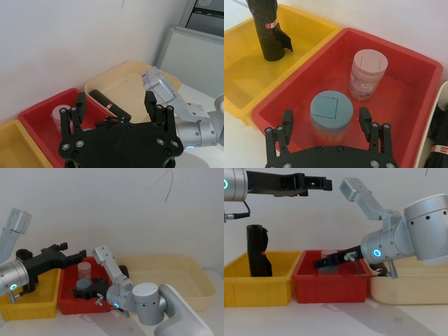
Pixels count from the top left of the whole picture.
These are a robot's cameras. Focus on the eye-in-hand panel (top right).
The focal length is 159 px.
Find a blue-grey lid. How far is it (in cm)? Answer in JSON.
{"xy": [331, 109], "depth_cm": 17.9}
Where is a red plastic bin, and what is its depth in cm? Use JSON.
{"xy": [415, 58], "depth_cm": 25.9}
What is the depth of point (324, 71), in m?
0.298
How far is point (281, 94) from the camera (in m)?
0.215
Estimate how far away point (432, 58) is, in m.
0.264
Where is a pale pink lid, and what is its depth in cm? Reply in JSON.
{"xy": [368, 72], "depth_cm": 22.1}
